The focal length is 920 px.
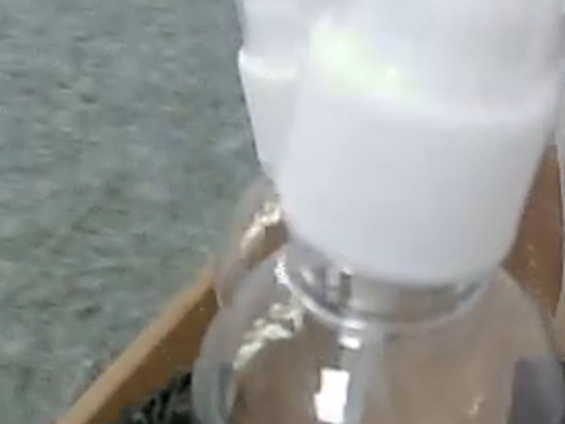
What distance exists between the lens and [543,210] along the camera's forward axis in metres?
0.19

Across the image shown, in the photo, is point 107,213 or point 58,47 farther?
point 58,47

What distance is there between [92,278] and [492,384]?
0.20m

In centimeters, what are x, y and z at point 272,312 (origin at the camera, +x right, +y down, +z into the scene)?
(-0.1, 1.1, 10.0)

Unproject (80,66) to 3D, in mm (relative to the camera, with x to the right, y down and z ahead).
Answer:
(-75, -55, 360)

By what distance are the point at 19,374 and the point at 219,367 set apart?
0.16m

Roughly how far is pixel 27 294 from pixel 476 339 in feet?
0.67

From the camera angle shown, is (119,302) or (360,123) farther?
(119,302)

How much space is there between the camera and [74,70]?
0.36 m

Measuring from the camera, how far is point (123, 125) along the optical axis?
1.091ft

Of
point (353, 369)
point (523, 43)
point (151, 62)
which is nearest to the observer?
point (523, 43)

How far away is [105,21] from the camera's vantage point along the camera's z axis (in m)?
0.38

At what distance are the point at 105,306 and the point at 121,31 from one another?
145 millimetres

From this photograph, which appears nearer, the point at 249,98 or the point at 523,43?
the point at 523,43

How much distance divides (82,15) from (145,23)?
2.6 cm

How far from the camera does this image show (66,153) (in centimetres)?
32.2

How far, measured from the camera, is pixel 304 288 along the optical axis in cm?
9.4

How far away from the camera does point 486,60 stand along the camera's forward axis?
0.238ft

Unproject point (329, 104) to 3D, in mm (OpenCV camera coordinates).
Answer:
(4, -9, 79)

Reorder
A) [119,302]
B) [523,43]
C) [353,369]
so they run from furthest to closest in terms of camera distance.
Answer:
1. [119,302]
2. [353,369]
3. [523,43]

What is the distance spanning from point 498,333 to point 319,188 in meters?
0.03

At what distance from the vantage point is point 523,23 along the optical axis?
7.2cm

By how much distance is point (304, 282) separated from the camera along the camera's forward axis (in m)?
0.09
